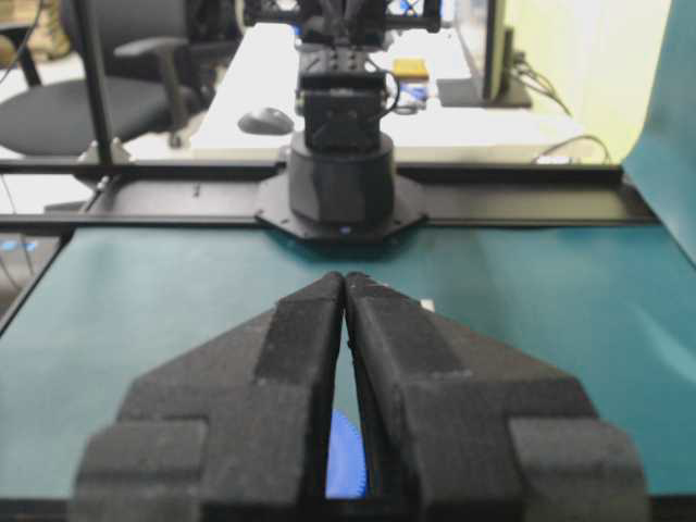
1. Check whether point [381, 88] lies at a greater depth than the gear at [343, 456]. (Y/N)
Y
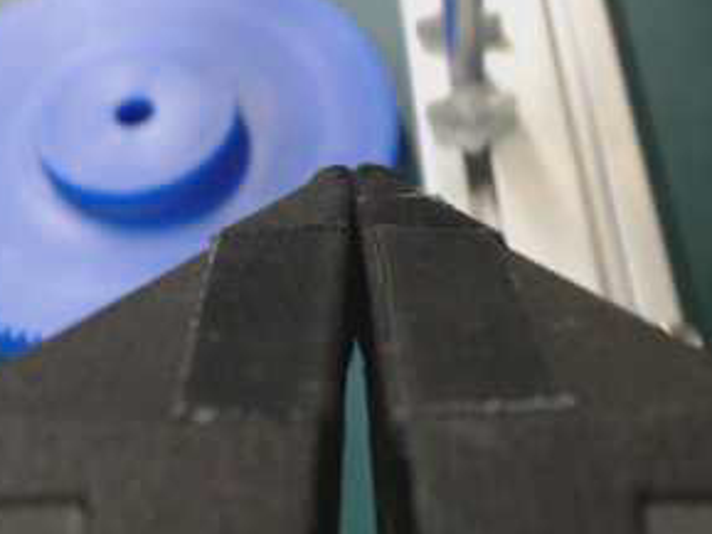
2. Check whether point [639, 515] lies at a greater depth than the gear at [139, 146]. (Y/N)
N
